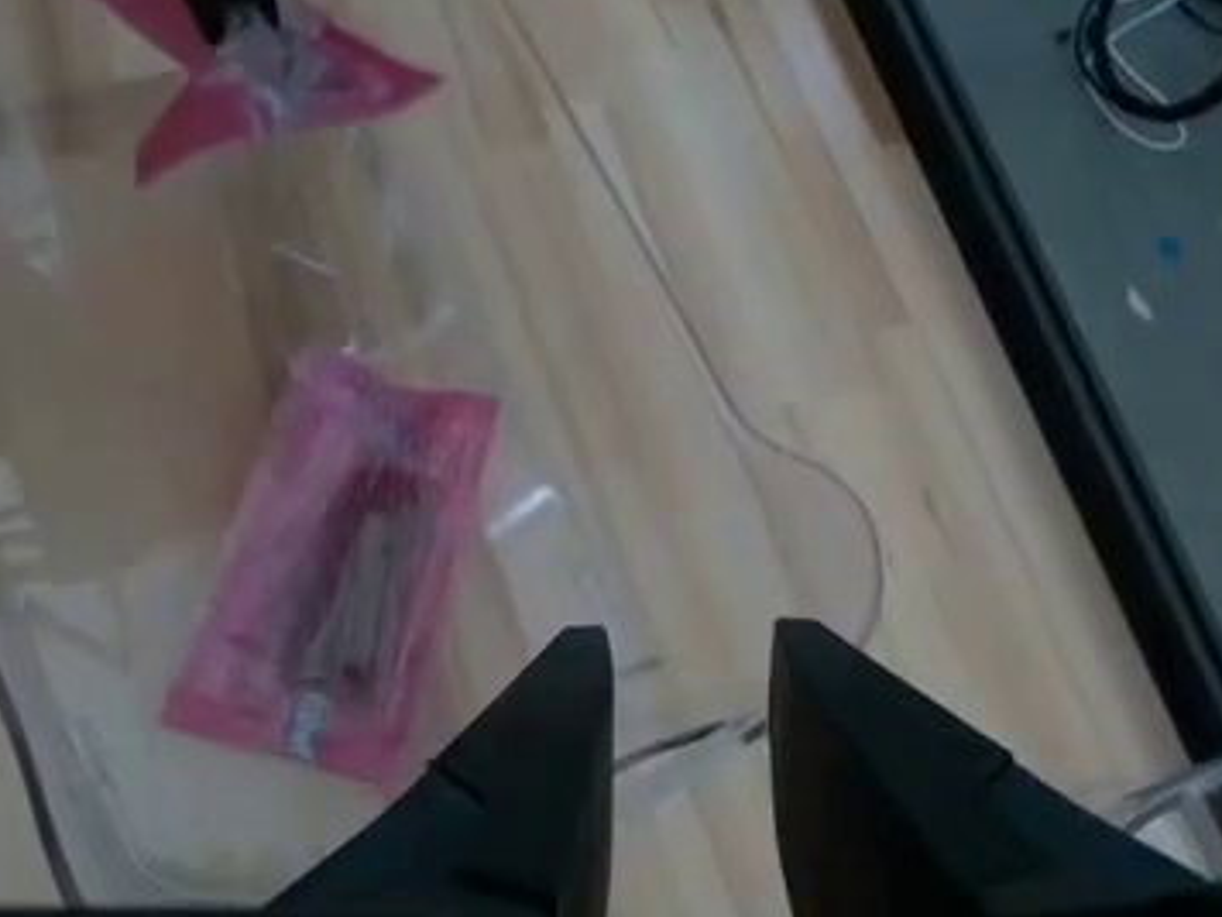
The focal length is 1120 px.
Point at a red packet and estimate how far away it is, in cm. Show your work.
Pixel: (307, 671)
Endpoints: (283, 755), (388, 381)
Apparent size = √((388 − 283)² + (755 − 381)²) = 388 px
Real size ≈ 10.9 cm
Depth = focal length × real size / apparent size = 1120 × 10.9 / 388 = 31.5 cm
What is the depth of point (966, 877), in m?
0.060
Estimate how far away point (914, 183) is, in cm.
43.8
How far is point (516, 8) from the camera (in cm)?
39.8
